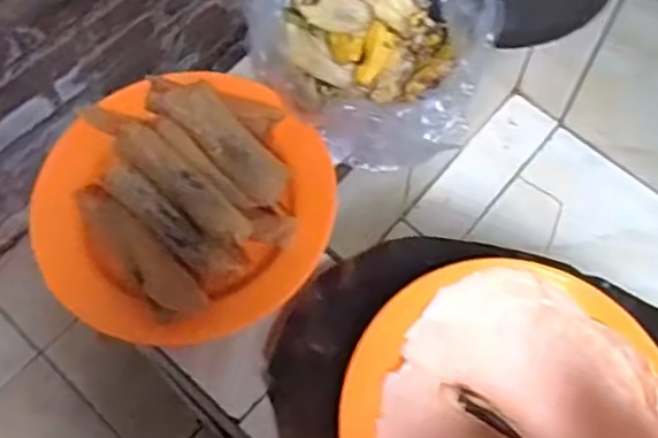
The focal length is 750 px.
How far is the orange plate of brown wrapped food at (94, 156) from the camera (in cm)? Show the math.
Opposite edges: (28, 209), (337, 209)
True size ≈ 22.2 cm
Size in the image = 337 - 28 = 309 px
Depth = focal length * true size / size in the image = 750 * 22.2 / 309 = 53.9 cm
